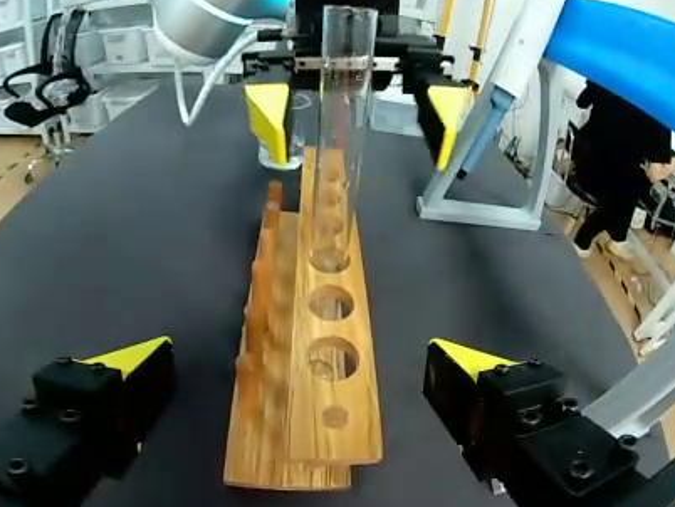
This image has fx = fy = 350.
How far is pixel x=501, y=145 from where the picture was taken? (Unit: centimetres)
Depth: 241.9 centimeters.
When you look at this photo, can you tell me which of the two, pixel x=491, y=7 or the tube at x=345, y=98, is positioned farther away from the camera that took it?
Pixel x=491, y=7 is more distant.
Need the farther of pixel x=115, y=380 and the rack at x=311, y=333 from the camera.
The rack at x=311, y=333 is the more distant one.
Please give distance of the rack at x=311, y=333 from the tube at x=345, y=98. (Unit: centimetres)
My estimate is 9.9 centimeters.
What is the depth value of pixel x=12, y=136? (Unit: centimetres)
186.9 centimeters, roughly.
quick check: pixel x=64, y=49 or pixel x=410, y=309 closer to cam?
Pixel x=410, y=309 sits closer.
